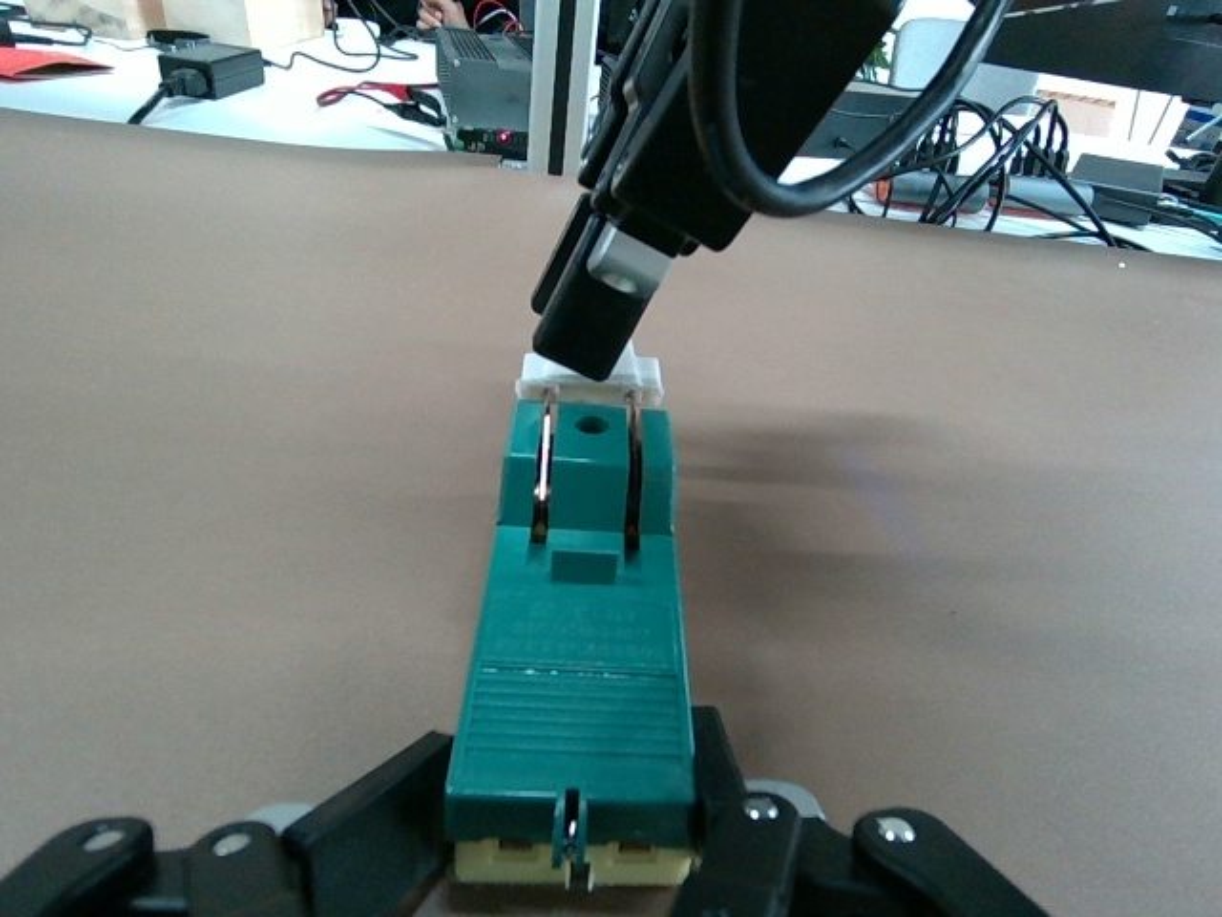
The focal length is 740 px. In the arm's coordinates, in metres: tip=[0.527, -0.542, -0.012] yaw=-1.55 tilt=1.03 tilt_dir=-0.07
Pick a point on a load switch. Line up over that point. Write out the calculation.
Load switch: pixel (573, 629)
Spot straight below the gripper: (570, 746)
Error right in the picture ≈ -0.002 m
Error up in the picture ≈ 0.005 m
Picture right, in the arm's axes = (cos(yaw), sin(yaw)) = (cos(-1.55), sin(-1.55)) = (0.021, -1.000)
Picture up, in the arm's axes = (-sin(yaw), cos(yaw)) = (1.000, 0.021)
Move = error right * picture right + error up * picture up = -0.002 * (0.021, -1.000) + 0.005 * (1.000, 0.021) = (0.005, 0.002) m
Goal = tip + move = (0.527, -0.542) + (0.005, 0.002) = (0.532, -0.540) m
Length of the move = sqrt(0.005^2 + 0.002^2) = 0.005 m
Lined up before the move (within 0.02 m)? 0.005 < 0.02, so yes
